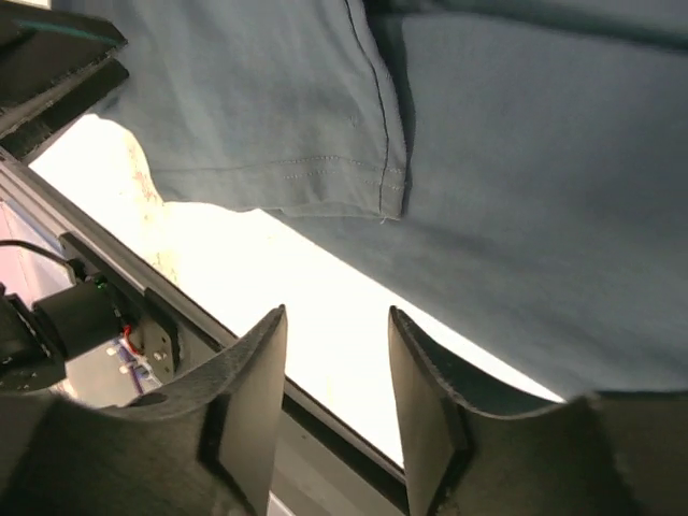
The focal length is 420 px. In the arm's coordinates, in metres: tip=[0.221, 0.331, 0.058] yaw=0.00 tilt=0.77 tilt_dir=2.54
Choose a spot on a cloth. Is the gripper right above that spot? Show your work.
Cloth: pixel (256, 102)
Where the gripper would land: (409, 266)
Offset right in the image ~ -0.087 m
Offset up in the image ~ 0.064 m
Image right, in the arm's axes = (cos(yaw), sin(yaw)) = (cos(0.00), sin(0.00)) = (1.000, 0.000)
Image up, in the arm's axes = (-sin(yaw), cos(yaw)) = (0.000, 1.000)
Move = offset right * image right + offset up * image up = -0.087 * (1.000, 0.000) + 0.064 * (0.000, 1.000) = (-0.087, 0.064) m
Goal = tip + move = (0.221, 0.331) + (-0.087, 0.064) = (0.134, 0.395) m
Distance to move = sqrt((-0.087)**2 + 0.064**2) = 0.108 m
Lined up (within 0.02 m)? 0.108 >= 0.02, so no
